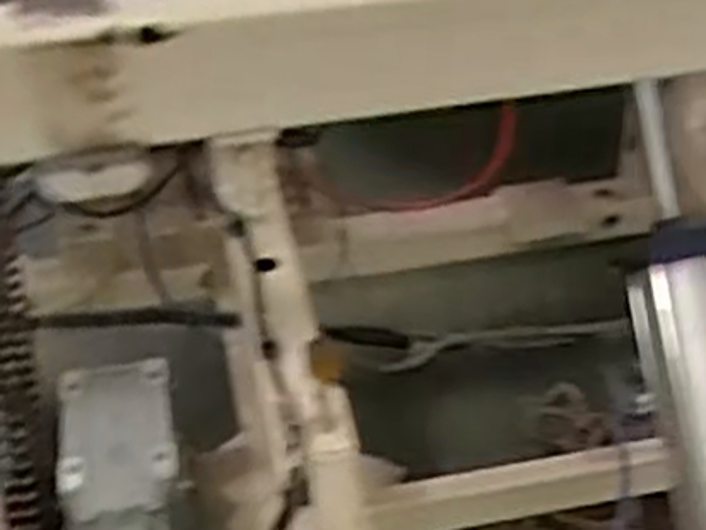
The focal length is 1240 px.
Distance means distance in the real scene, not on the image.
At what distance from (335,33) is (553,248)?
6.554 feet

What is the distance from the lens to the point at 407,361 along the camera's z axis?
2251 millimetres

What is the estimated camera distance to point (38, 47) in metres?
0.667

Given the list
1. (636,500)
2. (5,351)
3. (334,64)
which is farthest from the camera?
(636,500)

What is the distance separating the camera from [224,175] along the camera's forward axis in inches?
73.69

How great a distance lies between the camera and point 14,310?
174.9 cm

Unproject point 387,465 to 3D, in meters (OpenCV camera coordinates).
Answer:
(0.060, 0.352, 2.168)

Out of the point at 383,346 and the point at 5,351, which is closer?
the point at 5,351

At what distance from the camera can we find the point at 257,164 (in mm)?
1916

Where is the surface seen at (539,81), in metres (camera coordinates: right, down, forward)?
(0.118, -0.116, 0.786)

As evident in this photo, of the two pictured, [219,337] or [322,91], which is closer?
[322,91]

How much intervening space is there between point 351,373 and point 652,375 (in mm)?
586

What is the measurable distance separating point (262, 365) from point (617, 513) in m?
0.734

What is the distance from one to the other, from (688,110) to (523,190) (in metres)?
0.598

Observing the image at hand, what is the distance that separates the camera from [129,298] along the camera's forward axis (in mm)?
2442

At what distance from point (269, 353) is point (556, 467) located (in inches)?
23.02

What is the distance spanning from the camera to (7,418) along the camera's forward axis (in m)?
1.606

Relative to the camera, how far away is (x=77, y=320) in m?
2.111

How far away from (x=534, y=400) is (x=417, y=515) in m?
0.485

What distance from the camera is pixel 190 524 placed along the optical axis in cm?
164.3

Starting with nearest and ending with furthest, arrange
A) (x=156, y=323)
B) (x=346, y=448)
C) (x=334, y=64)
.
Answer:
(x=334, y=64) → (x=346, y=448) → (x=156, y=323)

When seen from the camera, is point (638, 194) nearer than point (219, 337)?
No

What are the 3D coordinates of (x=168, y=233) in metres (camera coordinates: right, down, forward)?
(-0.381, -0.065, 2.578)
